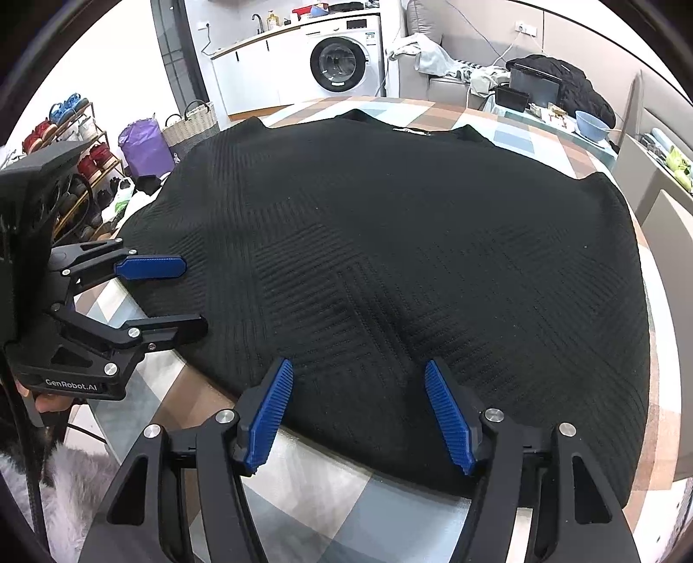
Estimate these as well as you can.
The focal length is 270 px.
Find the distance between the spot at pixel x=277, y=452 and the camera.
10.8 cm
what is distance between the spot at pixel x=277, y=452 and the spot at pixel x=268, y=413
4.4 cm
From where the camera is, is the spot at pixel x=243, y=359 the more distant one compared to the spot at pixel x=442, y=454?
yes
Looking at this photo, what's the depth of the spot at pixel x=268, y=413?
8.2 cm
